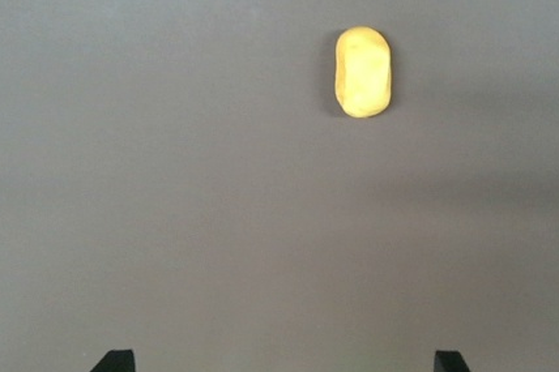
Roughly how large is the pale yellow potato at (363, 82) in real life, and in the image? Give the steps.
Real span: about 9.0 cm
Opposite edges: (363, 28), (363, 116)
Span in pixels = 116 - 28 = 88 px
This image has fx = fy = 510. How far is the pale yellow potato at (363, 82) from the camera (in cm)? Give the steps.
Distance = focal length * real span / span in pixels = 510 * 9.0 / 88 = 52.2 cm
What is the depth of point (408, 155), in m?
0.585
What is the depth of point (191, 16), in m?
0.549
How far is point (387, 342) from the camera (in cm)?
66.1
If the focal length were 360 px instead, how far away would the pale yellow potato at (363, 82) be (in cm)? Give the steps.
Distance = focal length * real span / span in pixels = 360 * 9.0 / 88 = 36.8 cm
